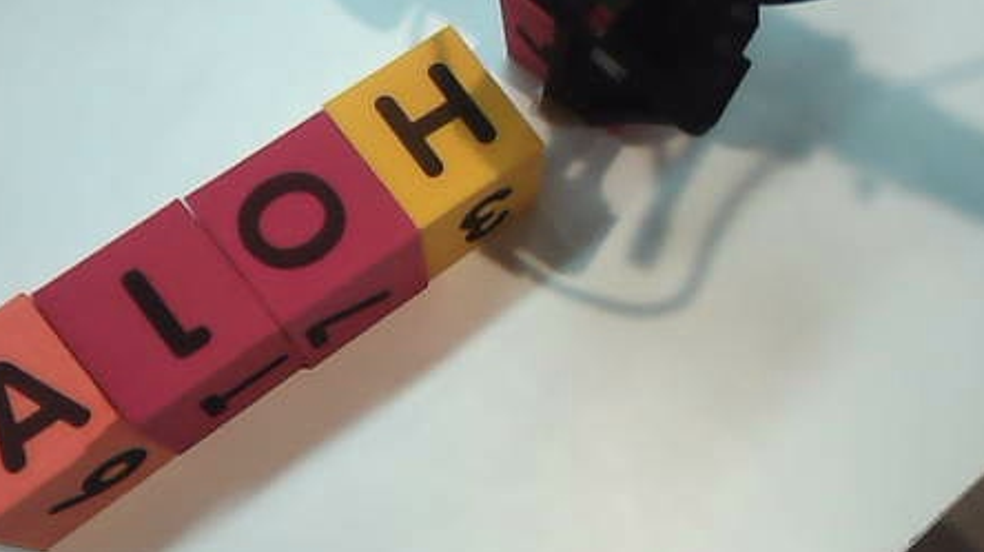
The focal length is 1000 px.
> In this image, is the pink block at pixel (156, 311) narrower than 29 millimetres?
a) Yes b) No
b
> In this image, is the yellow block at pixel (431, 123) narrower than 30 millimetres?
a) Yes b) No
b
